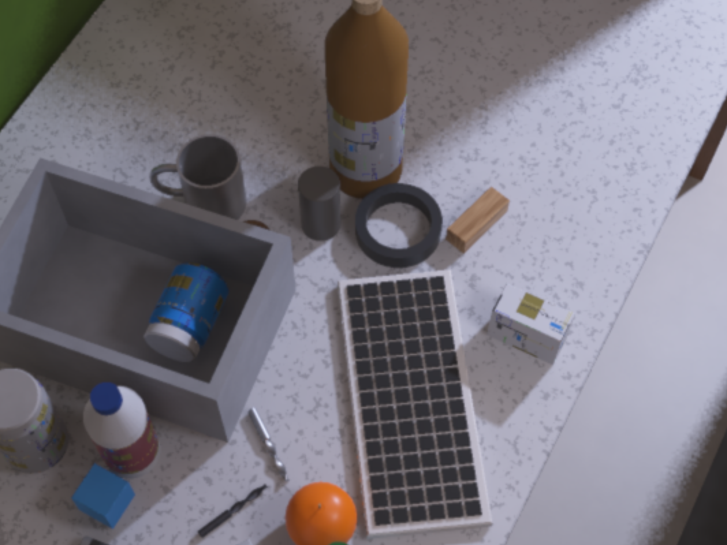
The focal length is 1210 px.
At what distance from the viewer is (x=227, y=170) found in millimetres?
1445

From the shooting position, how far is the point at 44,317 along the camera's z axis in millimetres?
1374

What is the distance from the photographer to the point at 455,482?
1.269 metres

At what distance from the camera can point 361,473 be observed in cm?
127.4

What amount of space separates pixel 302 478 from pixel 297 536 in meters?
0.092

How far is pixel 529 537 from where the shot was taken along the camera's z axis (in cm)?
203.5

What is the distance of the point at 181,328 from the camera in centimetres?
130.0

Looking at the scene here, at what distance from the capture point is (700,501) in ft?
6.528

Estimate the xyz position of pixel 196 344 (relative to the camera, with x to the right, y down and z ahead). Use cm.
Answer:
(-18.2, 7.9, 131.0)

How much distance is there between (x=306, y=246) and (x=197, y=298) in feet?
0.550

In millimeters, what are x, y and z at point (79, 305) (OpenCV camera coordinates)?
(-326, 38, 1381)

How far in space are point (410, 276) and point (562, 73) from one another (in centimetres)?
35.6

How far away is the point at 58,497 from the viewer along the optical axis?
1.274 meters

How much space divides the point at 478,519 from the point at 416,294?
26.8 centimetres

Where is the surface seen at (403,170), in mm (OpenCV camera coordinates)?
(48, -124, 1473)

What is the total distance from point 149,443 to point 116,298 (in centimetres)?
21.3

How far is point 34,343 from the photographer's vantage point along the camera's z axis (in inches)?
49.28
